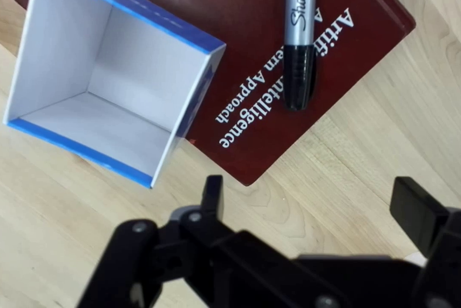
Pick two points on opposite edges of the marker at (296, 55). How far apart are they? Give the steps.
True size ≈ 2.3 cm
Edges: (283, 55), (315, 55)
Apparent size = 315 − 283 = 32 px
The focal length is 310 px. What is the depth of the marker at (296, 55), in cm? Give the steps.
Distance from the camera = focal length × true size / apparent size = 310 × 2.3 / 32 = 22.3 cm
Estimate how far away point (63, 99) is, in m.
0.228
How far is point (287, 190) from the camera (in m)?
0.336
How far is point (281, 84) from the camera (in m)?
0.258
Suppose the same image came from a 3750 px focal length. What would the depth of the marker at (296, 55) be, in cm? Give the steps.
Distance from the camera = focal length × true size / apparent size = 3750 × 2.3 / 32 = 269.5 cm
